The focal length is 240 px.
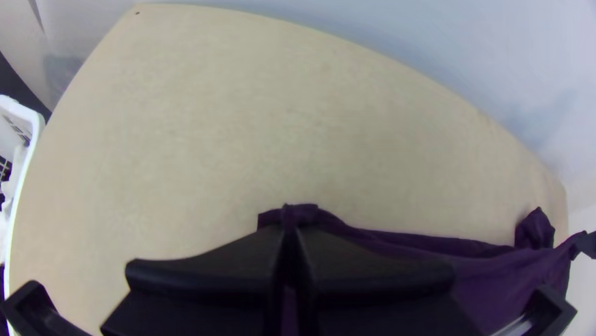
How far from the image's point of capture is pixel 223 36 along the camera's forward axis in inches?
9.15

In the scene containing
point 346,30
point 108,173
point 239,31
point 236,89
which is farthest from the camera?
point 346,30

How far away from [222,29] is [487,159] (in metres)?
0.40

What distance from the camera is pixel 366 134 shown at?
225mm

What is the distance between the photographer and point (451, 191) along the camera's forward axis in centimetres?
22.9

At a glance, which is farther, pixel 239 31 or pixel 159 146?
pixel 239 31

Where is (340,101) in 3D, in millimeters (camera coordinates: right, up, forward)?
(43, 68, 232)

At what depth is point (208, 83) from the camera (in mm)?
208

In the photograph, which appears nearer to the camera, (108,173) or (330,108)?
(108,173)

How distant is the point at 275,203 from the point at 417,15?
290 millimetres

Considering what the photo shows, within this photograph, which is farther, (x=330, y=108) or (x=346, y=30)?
(x=346, y=30)

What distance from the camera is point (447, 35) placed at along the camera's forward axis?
243mm

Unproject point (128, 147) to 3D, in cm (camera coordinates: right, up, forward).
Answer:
(-15.1, 1.8, 17.1)

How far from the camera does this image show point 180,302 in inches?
1.50

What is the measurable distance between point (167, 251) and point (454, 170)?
1.007 ft

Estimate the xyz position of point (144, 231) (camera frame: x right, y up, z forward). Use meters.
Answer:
(-0.121, -0.051, 0.154)

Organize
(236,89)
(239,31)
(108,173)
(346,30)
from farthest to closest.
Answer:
(346,30), (239,31), (236,89), (108,173)

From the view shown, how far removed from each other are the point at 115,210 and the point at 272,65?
20.6cm

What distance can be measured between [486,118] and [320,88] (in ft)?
1.01

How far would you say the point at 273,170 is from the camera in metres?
0.19

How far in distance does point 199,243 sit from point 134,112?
0.459ft

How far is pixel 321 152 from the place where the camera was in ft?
0.68

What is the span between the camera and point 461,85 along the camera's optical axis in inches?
12.44
